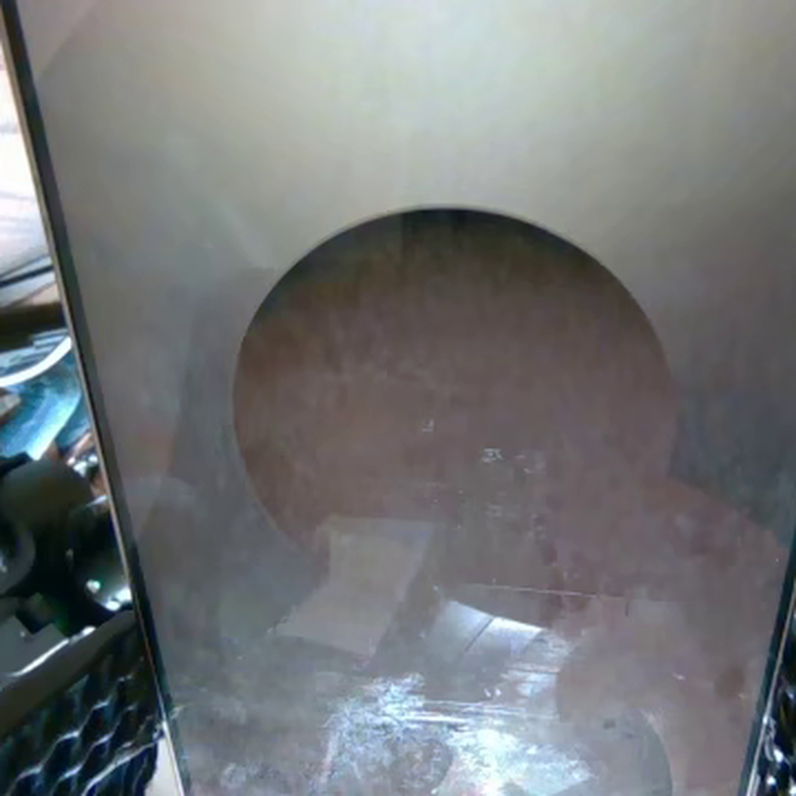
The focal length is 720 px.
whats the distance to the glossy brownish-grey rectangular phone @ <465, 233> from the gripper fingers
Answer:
around 56 mm
